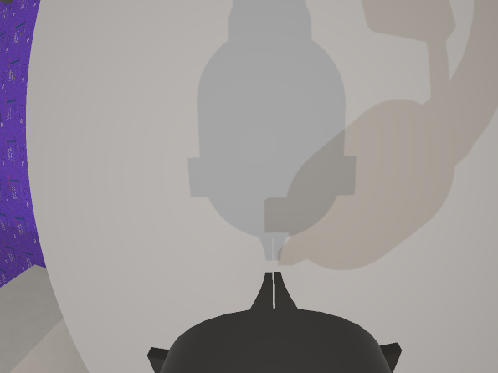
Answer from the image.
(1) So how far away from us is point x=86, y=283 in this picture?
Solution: around 18.3cm
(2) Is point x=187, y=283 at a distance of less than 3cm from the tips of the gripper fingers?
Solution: no
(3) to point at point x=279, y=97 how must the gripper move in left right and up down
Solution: 0.3cm right and 10.9cm up
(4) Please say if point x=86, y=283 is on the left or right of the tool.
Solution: left
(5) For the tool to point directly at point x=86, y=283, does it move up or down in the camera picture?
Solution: down
